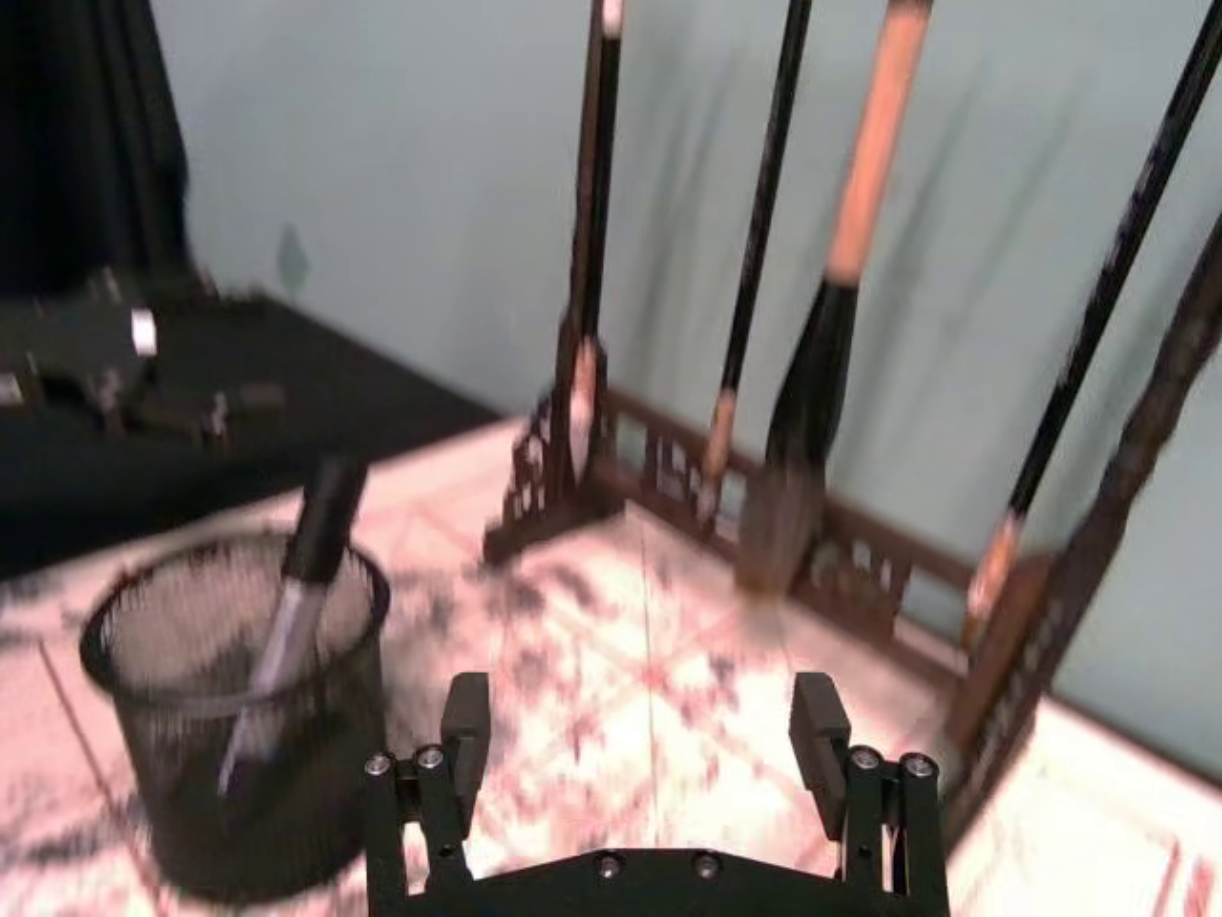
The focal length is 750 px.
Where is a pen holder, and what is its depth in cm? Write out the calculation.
Location: (172, 640)
Edges: (206, 545), (329, 878)
Size in the image = sqrt((329 - 206)^2 + (878 - 545)^2) = 355 px
Physical size: about 12.4 cm
Distance from the camera = focal length * physical size / size in the image = 750 * 12.4 / 355 = 26.2 cm
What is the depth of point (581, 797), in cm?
29.5
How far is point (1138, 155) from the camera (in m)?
0.303
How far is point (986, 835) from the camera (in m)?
0.294
